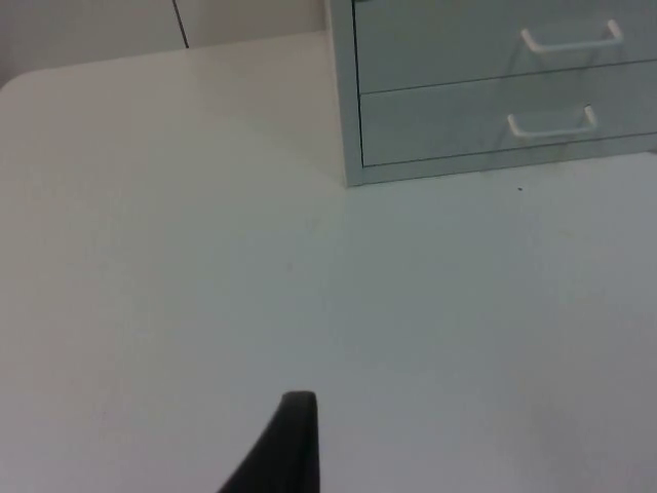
estimated depth of the spot at pixel (246, 430) ... 16.7 in.
camera range to the spot at pixel (421, 53) ... 18.7 in.
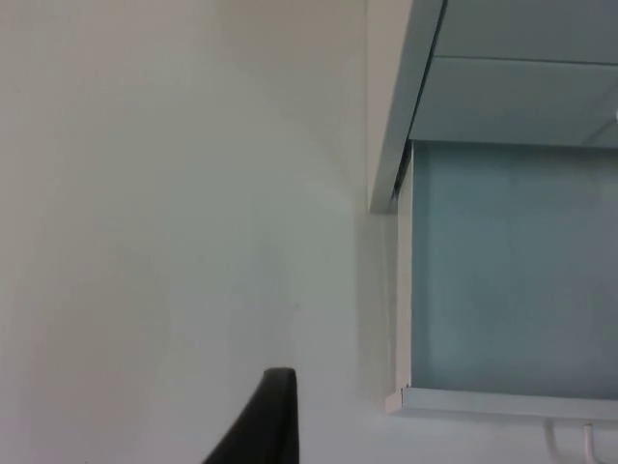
estimated depth of the spot at pixel (593, 134) ... 15.2 in.
camera range to the spot at pixel (362, 233) ... 18.9 in.
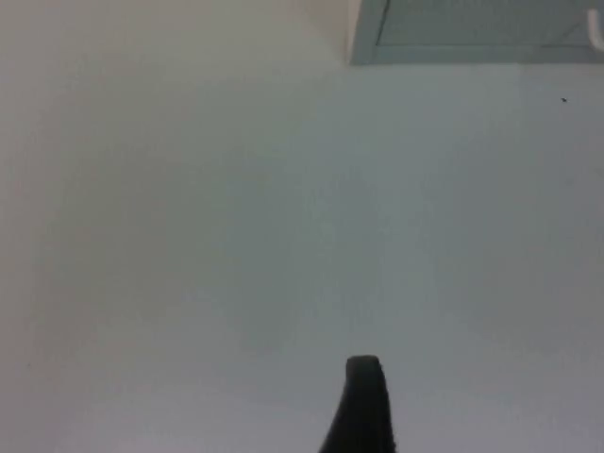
estimated depth of the spot at pixel (327, 112) ... 15.7 in.
camera range to the spot at pixel (448, 383) ... 13.7 in.
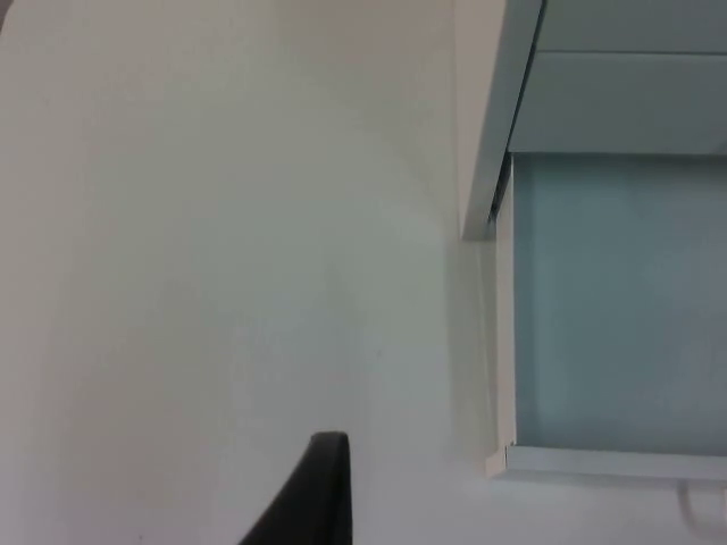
estimated depth of the spot at pixel (361, 250) ... 19.2 in.
camera range to the spot at pixel (491, 359) ... 17.6 in.
